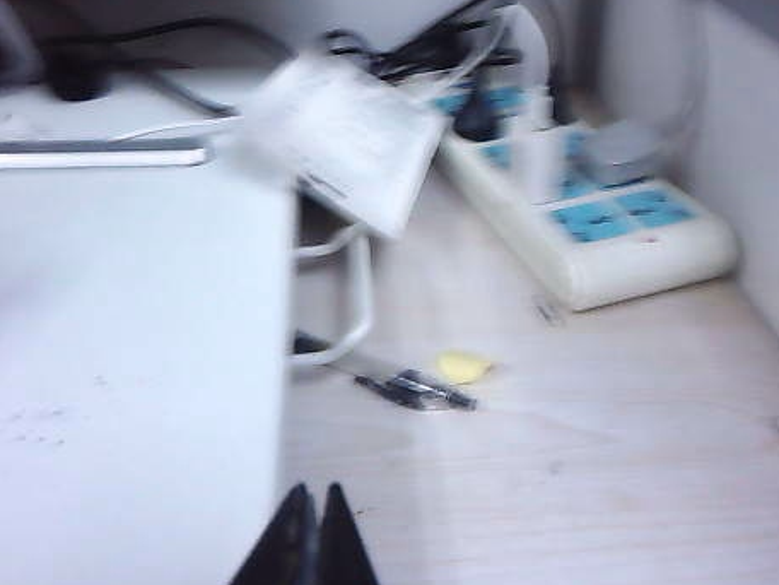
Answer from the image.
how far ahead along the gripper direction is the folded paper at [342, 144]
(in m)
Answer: 0.333 metres
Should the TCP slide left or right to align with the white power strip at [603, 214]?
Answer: Right
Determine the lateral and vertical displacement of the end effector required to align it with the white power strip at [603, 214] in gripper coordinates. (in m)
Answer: 0.121 metres right and 0.154 metres down
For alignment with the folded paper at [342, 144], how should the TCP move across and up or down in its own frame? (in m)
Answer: 0.026 metres left and 0.127 metres down
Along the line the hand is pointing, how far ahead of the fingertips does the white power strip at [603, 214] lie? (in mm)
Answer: 303 millimetres
